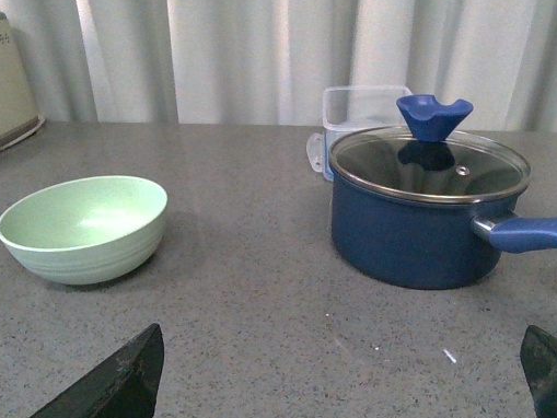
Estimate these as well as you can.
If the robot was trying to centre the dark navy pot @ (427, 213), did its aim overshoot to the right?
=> no
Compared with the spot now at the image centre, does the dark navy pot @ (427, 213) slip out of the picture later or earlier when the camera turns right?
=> later
